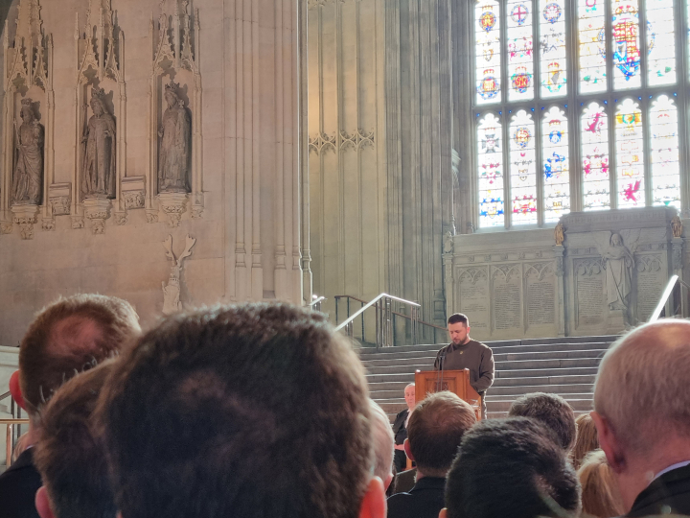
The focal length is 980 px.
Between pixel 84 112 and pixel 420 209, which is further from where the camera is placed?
pixel 420 209

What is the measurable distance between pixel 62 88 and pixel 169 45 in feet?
4.96

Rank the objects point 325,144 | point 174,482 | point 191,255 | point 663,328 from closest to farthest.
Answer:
point 174,482 → point 663,328 → point 191,255 → point 325,144

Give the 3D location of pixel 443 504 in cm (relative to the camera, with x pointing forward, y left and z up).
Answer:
(291, -29, -73)

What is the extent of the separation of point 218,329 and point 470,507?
108cm

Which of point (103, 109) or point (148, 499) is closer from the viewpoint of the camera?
point (148, 499)

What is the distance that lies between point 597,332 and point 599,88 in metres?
5.65

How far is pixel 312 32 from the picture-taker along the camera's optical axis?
1889cm

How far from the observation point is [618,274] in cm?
1746

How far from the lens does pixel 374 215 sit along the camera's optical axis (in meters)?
18.2

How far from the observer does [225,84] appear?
445 inches

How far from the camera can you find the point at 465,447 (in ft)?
6.61

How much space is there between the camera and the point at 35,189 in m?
12.0

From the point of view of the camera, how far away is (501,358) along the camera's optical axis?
12.0m

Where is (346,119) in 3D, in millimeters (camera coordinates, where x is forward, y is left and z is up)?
(18455, -27, 2615)

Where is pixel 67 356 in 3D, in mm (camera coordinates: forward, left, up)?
(1867, 524, -184)

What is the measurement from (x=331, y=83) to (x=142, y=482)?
1787cm

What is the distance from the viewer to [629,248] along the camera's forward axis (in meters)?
17.5

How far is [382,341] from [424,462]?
13.5 metres

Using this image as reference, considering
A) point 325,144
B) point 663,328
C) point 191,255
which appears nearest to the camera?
point 663,328

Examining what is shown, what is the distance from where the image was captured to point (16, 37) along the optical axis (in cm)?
1217

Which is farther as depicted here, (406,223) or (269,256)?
(406,223)

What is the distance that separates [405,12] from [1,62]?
912cm
